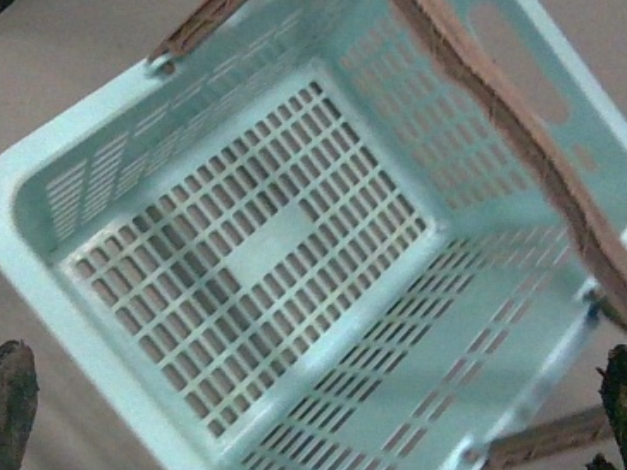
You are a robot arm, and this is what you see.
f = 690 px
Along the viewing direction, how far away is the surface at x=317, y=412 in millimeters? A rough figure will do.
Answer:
around 506 mm
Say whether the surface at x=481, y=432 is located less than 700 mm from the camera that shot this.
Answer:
yes
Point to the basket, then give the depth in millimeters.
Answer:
x=16, y=231, 301 mm
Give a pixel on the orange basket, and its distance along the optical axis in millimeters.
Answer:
no orange basket visible
